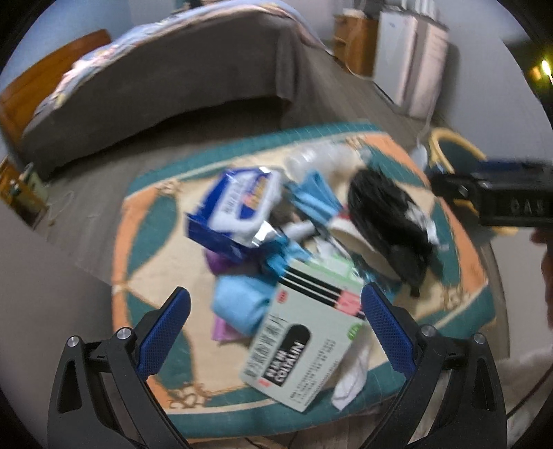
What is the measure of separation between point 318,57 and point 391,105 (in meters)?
1.20

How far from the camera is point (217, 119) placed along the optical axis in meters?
0.85

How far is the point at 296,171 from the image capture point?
0.860 feet

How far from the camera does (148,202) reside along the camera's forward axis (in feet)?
0.96

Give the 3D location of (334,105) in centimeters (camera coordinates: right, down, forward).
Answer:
(27.9, -60.2, 89.0)

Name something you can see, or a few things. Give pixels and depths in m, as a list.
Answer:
- pale green medicine box (303, 342): 0.143 m

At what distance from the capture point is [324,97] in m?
0.94

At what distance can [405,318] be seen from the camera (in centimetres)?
7.3

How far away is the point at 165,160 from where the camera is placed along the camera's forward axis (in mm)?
728

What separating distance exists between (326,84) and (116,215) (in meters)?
1.30

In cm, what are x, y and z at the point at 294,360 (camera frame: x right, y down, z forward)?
(1.4, 10.3, 14.3)

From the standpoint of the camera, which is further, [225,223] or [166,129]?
[166,129]

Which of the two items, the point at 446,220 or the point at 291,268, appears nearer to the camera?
the point at 291,268

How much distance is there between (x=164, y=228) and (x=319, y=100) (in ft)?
3.25

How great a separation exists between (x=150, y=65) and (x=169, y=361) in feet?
2.96

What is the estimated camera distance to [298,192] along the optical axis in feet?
0.84

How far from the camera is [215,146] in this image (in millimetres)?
739

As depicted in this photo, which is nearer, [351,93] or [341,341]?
[341,341]
